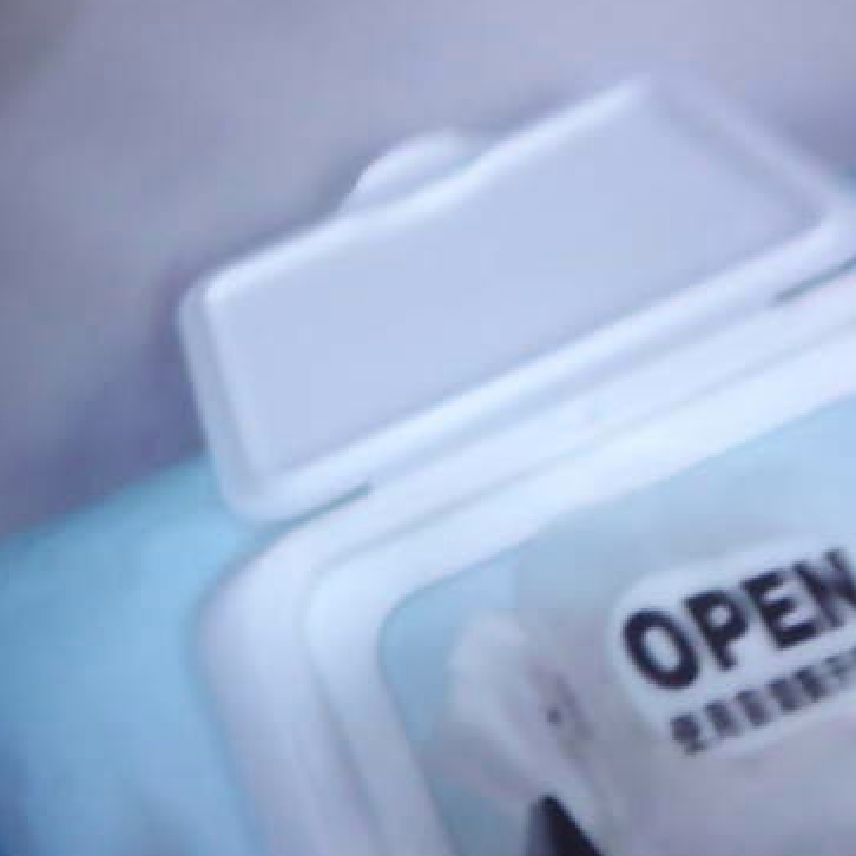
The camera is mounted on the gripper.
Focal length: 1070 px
(1) What's the lateral misalignment of the sky blue wet wipes packet at [43, 694] relative to the jaws? Give it in centimetres.
Solution: 3.1 cm to the left
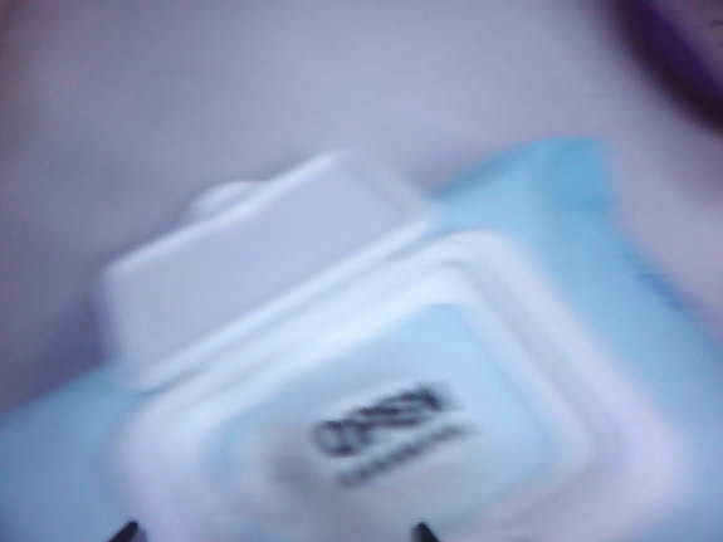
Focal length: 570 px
(2) What's the lateral misalignment of the sky blue wet wipes packet at [545, 195] relative to the jaws? Give it in centimetres.
Solution: 6.8 cm to the right
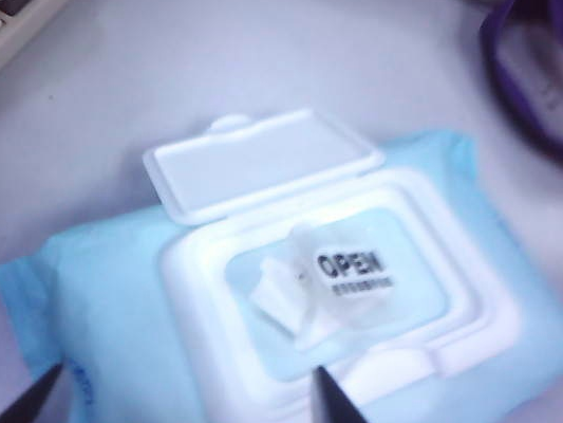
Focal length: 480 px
(3) What's the lateral misalignment of the sky blue wet wipes packet at [86, 301] relative to the jaws? Give it in centimetres.
Solution: 4.2 cm to the left
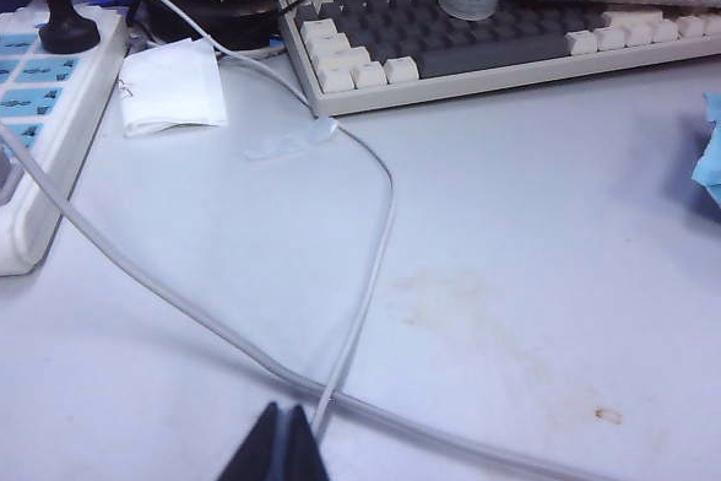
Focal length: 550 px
(4) What's the lateral misalignment of the power strip at [47, 96] relative to the jaws? Give it in centimetres.
Solution: 17.6 cm to the left
